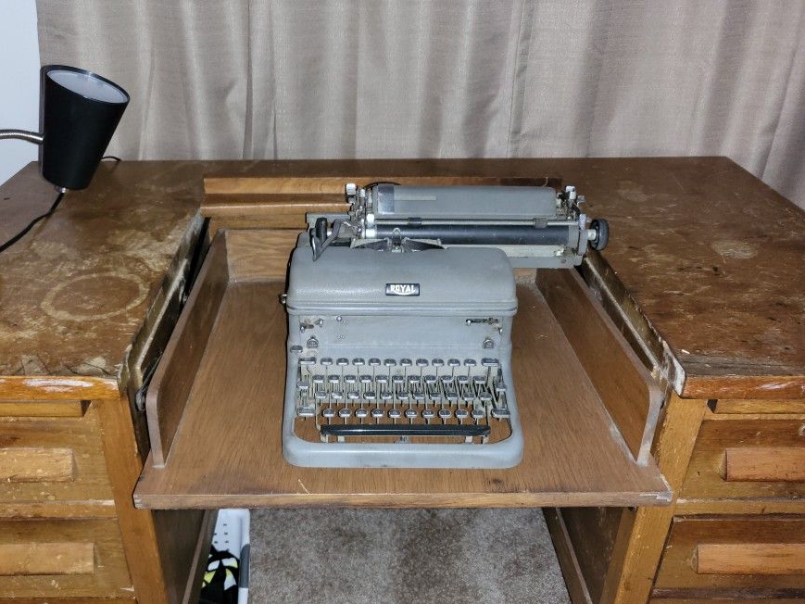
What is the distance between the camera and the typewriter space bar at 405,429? 3.8 feet.
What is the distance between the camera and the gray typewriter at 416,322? 4.1 feet.
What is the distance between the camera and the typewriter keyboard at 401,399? 4.0 feet.
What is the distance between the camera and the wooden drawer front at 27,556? 4.0 feet.
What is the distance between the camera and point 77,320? 3.8 feet.
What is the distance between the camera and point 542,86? 5.5 feet.
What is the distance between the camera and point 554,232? 4.2 feet.
